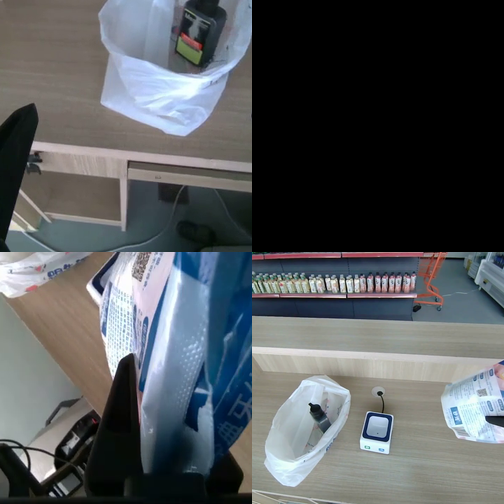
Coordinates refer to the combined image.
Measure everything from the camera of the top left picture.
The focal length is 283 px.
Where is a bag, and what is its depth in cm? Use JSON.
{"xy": [173, 59], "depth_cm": 47.8}
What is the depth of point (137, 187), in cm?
107.4
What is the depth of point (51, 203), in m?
0.922
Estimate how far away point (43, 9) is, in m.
0.561
